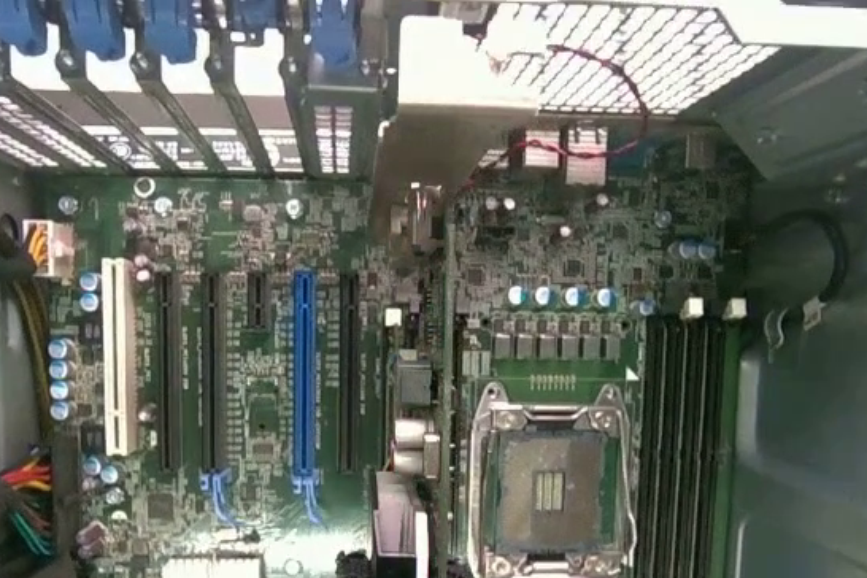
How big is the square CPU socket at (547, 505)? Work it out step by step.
Real span ≈ 5.9 cm
Edges: (547, 432), (547, 554)
Apparent span = 554 - 432 = 122 px
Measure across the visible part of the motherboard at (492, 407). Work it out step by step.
Real span ≈ 31.5 cm
Edges: (54, 417), (732, 403)
Apparent span = √((732 - 54)² + (417 - 403)²) = 678 px
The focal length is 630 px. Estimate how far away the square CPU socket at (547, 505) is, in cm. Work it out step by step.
Distance = focal length × real span / apparent span = 630 × 5.9 / 122 = 30.5 cm
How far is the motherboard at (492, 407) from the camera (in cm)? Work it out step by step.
Distance = focal length × real span / apparent span = 630 × 31.5 / 678 = 29.3 cm
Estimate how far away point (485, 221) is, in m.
0.28
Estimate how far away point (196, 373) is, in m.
0.28
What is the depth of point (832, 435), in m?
0.24
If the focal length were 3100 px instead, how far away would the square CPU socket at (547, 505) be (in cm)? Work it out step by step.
Distance = focal length × real span / apparent span = 3100 × 5.9 / 122 = 149.9 cm
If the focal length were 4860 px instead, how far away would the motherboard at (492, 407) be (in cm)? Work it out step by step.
Distance = focal length × real span / apparent span = 4860 × 31.5 / 678 = 225.8 cm
